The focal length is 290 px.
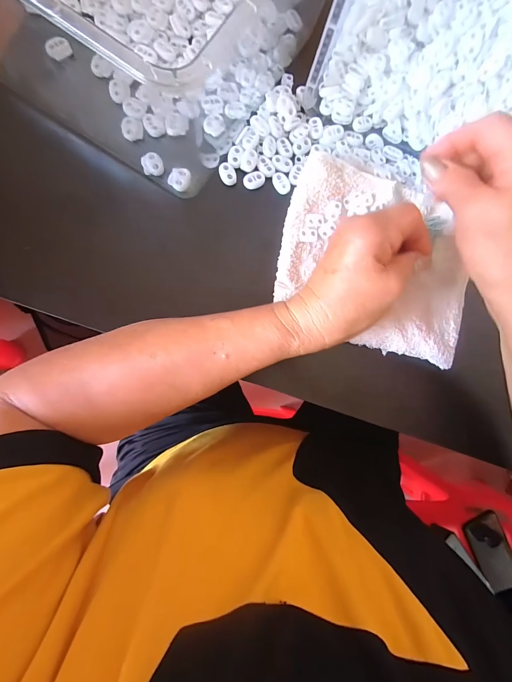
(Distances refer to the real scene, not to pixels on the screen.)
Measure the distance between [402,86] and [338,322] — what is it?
27.5 centimetres

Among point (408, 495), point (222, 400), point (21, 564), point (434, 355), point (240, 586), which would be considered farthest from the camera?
point (408, 495)

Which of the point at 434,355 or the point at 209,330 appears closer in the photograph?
the point at 209,330

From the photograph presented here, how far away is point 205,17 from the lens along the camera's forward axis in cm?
30.1

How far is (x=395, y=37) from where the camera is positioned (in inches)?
10.96

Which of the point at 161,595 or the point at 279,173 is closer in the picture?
the point at 161,595

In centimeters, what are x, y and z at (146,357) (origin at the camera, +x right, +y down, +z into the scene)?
(-7.9, 1.2, 21.0)

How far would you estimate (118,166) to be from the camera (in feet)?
0.92

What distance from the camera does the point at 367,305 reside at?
0.20 metres

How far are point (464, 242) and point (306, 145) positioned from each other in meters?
0.19

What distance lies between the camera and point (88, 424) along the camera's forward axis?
212mm

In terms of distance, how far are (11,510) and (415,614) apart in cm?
23.6

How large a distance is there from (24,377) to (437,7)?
0.47 meters

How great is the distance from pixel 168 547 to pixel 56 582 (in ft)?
0.19

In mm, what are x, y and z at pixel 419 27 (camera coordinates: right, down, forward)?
(156, -300, 280)

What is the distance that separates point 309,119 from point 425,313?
0.23 m

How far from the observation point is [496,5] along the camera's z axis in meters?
0.27

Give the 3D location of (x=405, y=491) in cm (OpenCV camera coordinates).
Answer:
(50.1, 50.5, 98.4)

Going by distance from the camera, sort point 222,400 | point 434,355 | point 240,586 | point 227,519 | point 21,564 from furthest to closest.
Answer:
1. point 222,400
2. point 434,355
3. point 227,519
4. point 240,586
5. point 21,564

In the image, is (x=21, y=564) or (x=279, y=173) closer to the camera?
(x=21, y=564)

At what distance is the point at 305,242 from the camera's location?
284 millimetres

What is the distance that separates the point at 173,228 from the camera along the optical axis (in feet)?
0.96

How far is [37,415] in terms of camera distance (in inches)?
7.94
